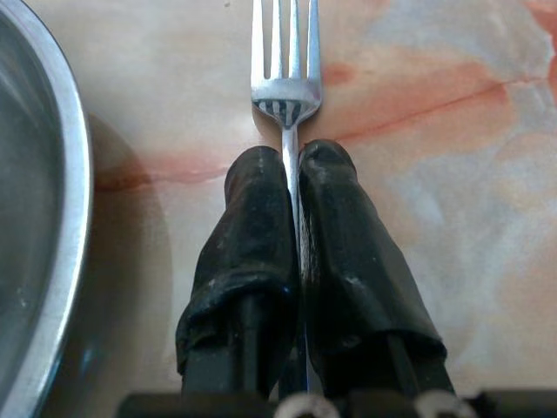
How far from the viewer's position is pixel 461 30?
13.3 cm

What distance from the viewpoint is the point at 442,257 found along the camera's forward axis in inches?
3.80

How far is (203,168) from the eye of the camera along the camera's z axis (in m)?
0.10

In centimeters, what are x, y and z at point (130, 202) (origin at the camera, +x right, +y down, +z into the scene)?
(-4.0, 0.0, 9.7)

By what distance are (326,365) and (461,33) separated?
0.436 ft

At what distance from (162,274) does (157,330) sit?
0.044ft

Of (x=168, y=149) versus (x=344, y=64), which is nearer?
(x=168, y=149)

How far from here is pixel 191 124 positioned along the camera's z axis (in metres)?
0.11

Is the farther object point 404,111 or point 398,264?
point 404,111

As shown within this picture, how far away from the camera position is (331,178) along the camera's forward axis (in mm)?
77

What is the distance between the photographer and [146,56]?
0.394 ft

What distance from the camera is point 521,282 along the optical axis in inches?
3.65

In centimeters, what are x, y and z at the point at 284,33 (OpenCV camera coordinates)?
(0.3, -5.8, 11.8)

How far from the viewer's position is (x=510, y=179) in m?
0.11

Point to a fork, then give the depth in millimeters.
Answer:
(287, 87), 107 millimeters

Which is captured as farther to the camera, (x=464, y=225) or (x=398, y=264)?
(x=464, y=225)

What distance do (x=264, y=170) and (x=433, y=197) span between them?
5.6 cm

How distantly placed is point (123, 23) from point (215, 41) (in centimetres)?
3.4
